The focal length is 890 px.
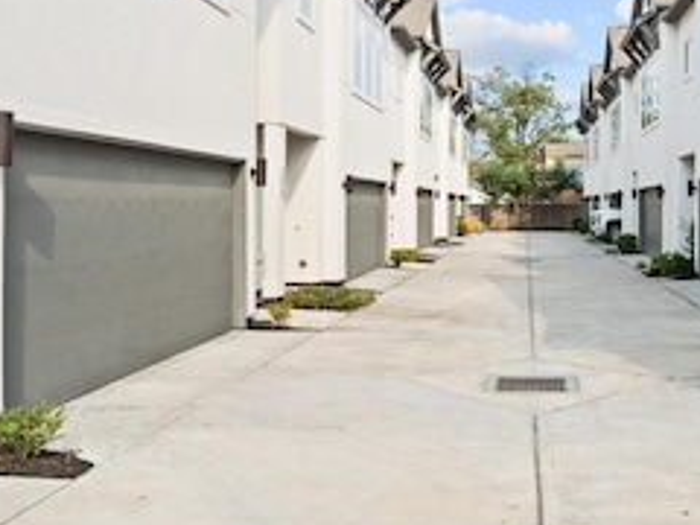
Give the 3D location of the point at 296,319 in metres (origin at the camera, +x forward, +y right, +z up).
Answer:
(13.32, -0.70, -0.80)

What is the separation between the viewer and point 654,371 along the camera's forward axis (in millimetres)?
8963

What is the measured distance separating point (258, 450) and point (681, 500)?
9.55 feet

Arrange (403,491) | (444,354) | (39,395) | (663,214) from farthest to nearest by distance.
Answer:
(663,214) > (444,354) > (39,395) > (403,491)

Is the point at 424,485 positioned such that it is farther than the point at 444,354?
No

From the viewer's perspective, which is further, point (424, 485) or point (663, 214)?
point (663, 214)

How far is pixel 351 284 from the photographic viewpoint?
59.9 feet

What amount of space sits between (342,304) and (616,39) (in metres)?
25.4

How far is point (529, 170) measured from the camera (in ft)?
166

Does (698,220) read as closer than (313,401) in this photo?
No

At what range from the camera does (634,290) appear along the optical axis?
675 inches

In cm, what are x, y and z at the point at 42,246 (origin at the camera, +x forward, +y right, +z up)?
(763, -238, 15)

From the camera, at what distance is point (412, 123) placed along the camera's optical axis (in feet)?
90.6

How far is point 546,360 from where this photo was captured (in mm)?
9818

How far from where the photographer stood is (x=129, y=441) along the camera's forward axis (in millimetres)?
6851

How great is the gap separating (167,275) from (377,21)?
12.6 m

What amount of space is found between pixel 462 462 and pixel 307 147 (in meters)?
11.3

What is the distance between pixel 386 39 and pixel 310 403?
52.0 ft

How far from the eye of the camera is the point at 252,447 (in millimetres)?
6584

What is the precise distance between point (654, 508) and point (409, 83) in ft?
74.8

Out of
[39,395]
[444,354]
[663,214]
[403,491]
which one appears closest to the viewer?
[403,491]

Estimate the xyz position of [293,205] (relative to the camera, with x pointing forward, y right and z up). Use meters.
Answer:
(16.88, -0.96, 1.08)

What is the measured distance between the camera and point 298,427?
7123 millimetres
